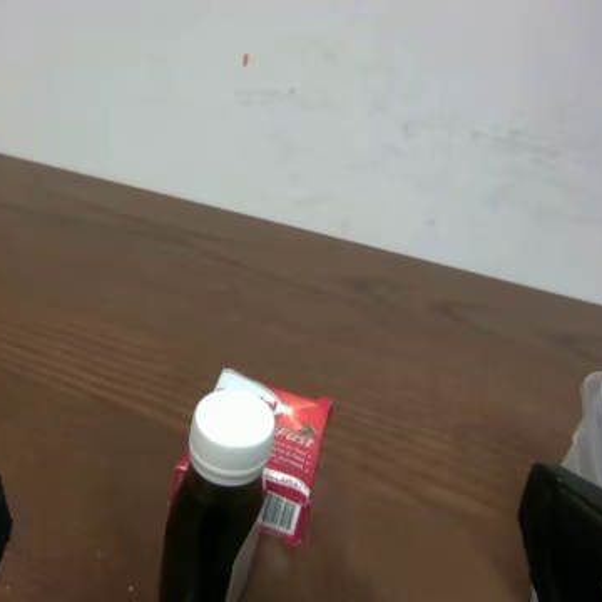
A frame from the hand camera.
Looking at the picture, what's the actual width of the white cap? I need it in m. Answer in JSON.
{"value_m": 0.028}

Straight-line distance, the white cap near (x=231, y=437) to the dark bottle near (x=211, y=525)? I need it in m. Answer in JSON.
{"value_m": 0.037}

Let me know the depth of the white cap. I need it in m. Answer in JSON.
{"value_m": 0.186}

